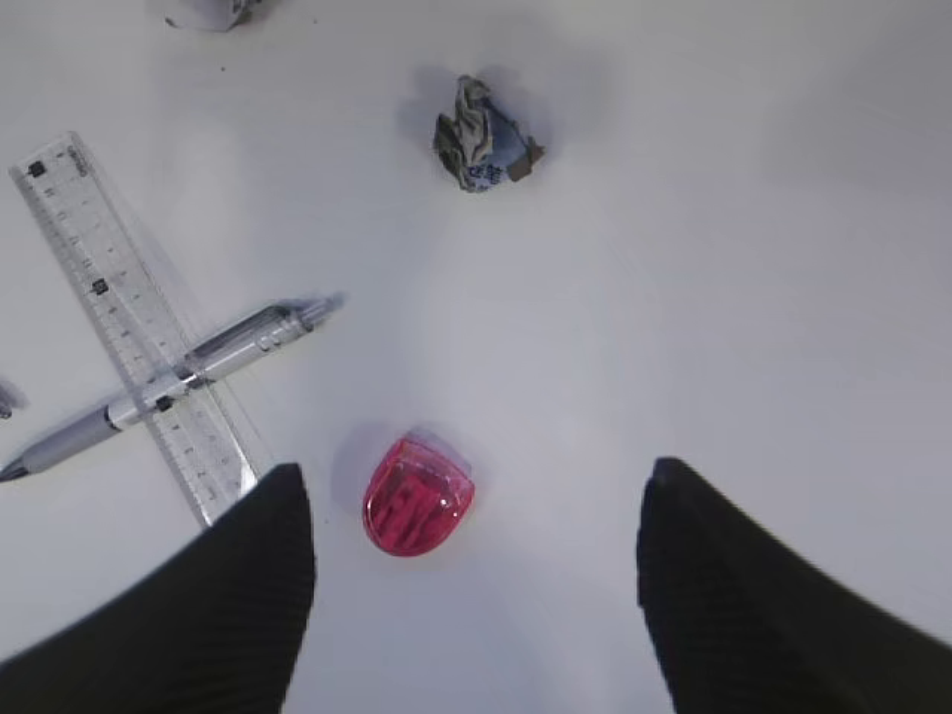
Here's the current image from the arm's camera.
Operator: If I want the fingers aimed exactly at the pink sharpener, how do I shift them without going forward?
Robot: left by 1 inch, down by 4 inches
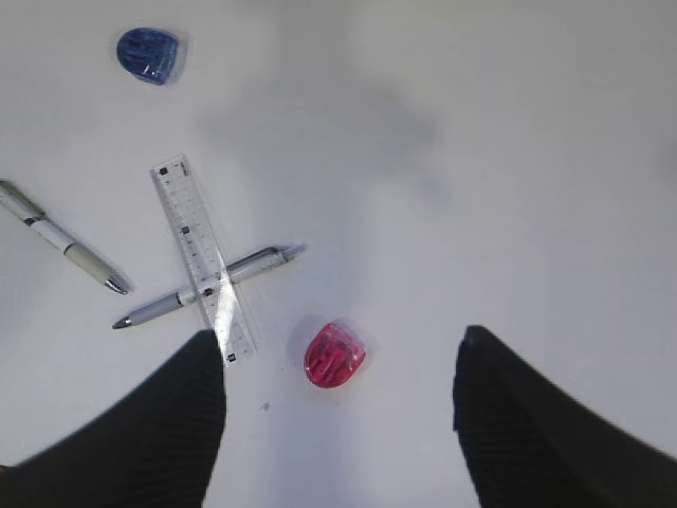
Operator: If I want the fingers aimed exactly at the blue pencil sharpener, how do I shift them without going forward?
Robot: left by 5 inches, up by 1 inch
